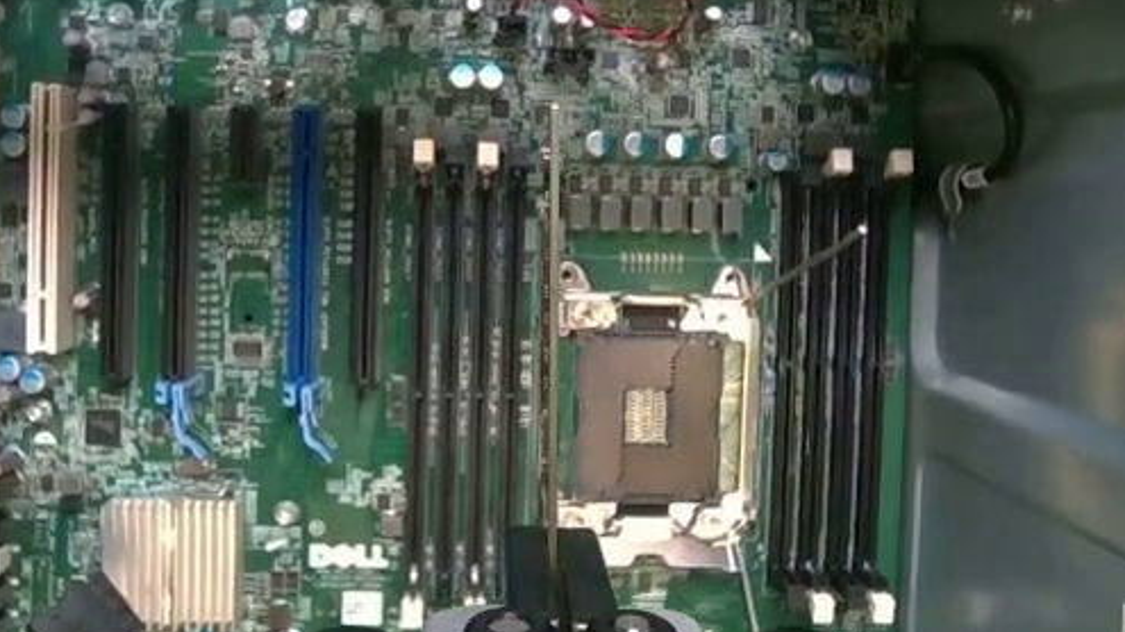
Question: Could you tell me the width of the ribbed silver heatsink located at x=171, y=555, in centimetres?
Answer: 4.6 cm

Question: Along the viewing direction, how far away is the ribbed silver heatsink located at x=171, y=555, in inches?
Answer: 11.6 in

